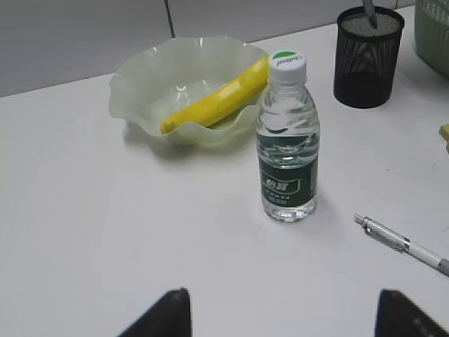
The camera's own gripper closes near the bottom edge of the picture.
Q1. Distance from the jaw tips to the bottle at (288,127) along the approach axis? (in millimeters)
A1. 269

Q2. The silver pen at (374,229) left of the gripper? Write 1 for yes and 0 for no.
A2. 0

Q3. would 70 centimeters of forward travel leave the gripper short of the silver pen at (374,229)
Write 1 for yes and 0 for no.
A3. 0

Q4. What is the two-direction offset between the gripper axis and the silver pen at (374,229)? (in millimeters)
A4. right 96, down 111

